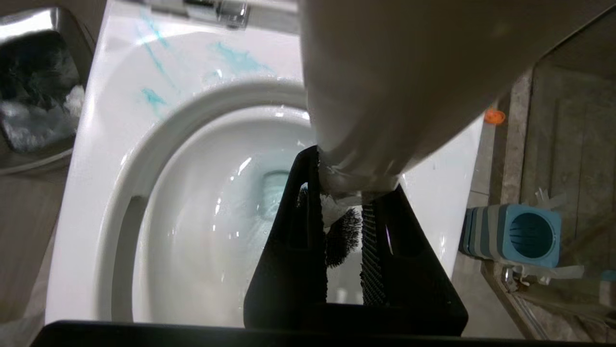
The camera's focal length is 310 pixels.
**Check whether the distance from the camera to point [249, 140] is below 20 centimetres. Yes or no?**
no

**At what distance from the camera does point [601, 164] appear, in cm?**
Close to 73.0 centimetres.

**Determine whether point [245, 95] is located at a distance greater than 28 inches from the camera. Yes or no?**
no

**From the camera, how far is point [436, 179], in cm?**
Somewhere near 30.6 centimetres.

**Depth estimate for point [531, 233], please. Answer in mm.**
556 millimetres.

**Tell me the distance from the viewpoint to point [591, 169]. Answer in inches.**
The depth is 28.6 inches.

